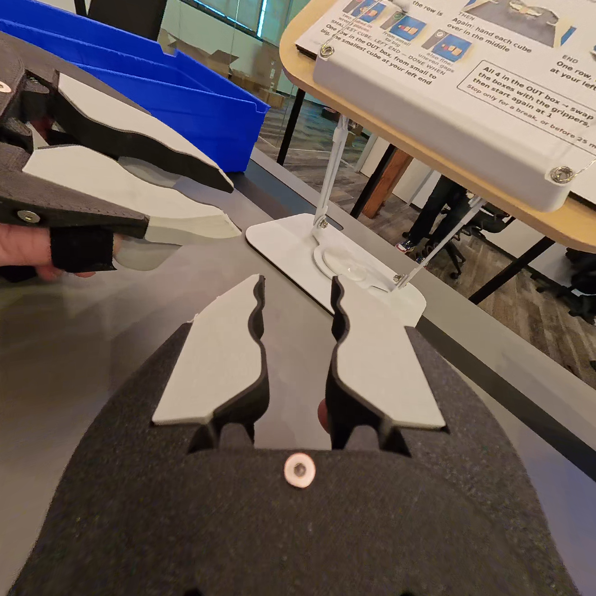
The camera's distance to the spot at (492, 366) comes out to 12.0 inches.
The depth of the spot at (163, 252) is 5.7 inches.
From the spot at (463, 366) to the spot at (125, 179) it is 13.4 inches.
The scene depth at the spot at (273, 146) is 122.6 inches.
Of the spot at (538, 430) and the spot at (319, 59), the one in front from the camera's view is the spot at (319, 59).
For the spot at (125, 179) versus the spot at (463, 366), the deeper object is the spot at (463, 366).
